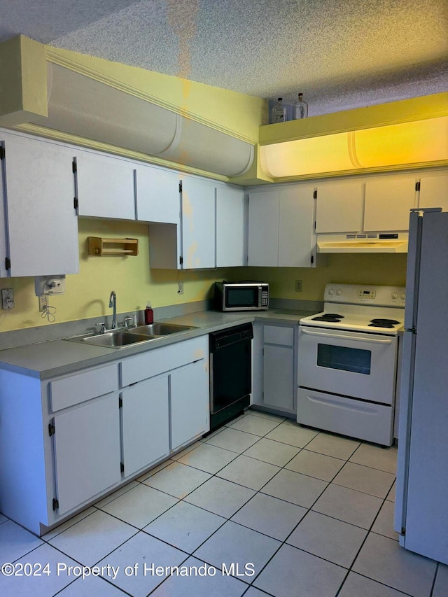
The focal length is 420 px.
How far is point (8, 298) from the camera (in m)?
2.496
